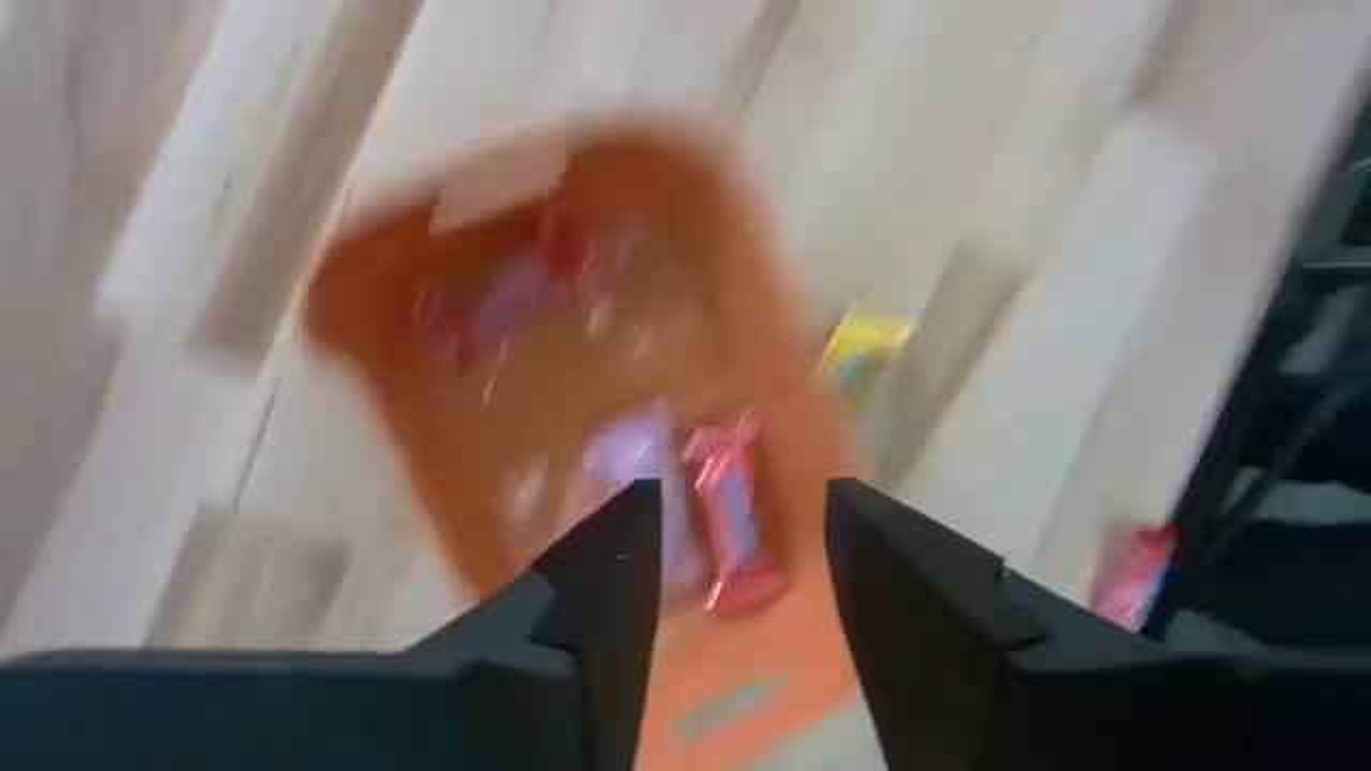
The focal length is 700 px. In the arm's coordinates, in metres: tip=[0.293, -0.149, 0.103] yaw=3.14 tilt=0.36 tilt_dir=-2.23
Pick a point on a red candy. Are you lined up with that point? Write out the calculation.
Red candy: pixel (725, 510)
Where the gripper would land: (641, 426)
Gap right in the image ≈ 0.028 m
Gap up in the image ≈ -0.030 m
Image right, in the arm's axes = (cos(yaw), sin(yaw)) = (cos(3.14), sin(3.14)) = (-1.000, 0.002)
Image up, in the arm's axes = (-sin(yaw), cos(yaw)) = (-0.002, -1.000)
Move = gap right * image right + gap up * image up = 0.028 * (-1.000, 0.002) + (-0.030) * (-0.002, -1.000) = (-0.028, 0.030) m
Goal = tip + move = (0.293, -0.149) + (-0.028, 0.030) = (0.265, -0.119) m
Distance to move = sqrt((-0.028)^2 + 0.030^2) = 0.041 m
Lined up (within 0.02 m)? 0.041 >= 0.02, so no
